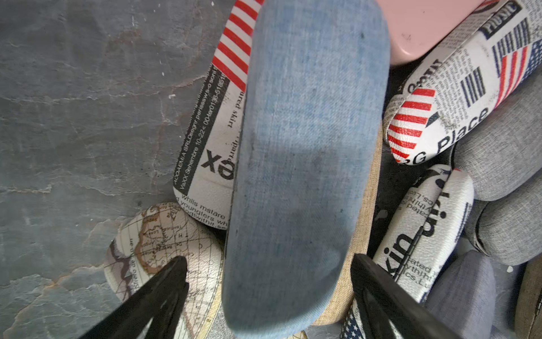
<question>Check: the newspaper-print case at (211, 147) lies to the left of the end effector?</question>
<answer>Yes</answer>
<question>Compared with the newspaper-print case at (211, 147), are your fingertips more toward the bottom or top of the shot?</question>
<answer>Bottom</answer>
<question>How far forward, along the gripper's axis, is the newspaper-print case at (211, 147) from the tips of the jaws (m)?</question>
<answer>0.04m</answer>
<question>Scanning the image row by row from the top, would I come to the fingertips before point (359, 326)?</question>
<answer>Yes</answer>
